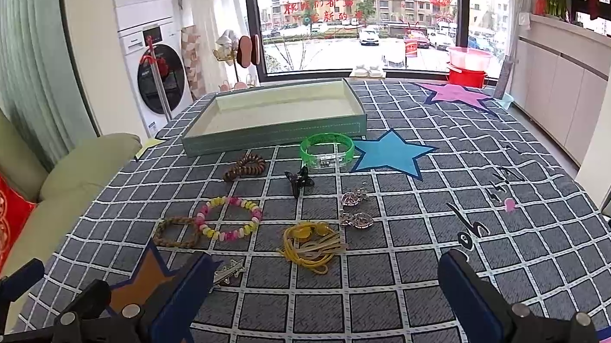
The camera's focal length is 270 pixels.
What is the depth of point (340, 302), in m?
0.192
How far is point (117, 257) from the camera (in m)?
0.227
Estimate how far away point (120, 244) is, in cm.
24.4
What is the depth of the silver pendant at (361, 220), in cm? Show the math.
Physical size ≈ 3.3 cm
Edges: (340, 220), (373, 220)
Size in pixels = 373 − 340 = 33 px
Depth = focal length × physical size / size in pixels = 270 × 3.3 / 33 = 27.0 cm
